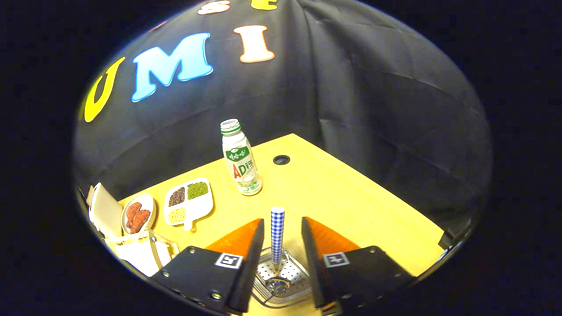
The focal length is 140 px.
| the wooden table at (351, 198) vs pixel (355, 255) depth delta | 24.5cm |
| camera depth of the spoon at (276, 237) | 11.7cm |
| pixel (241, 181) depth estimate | 31.2cm |
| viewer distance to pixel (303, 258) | 19.6cm |
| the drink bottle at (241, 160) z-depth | 27.9cm |
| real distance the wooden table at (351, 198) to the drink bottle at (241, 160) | 26.7cm |
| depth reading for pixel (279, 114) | 67.9cm |
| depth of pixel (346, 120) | 65.7cm |
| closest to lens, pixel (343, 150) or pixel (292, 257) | pixel (292, 257) |
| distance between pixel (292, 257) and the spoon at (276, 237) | 12.0cm |
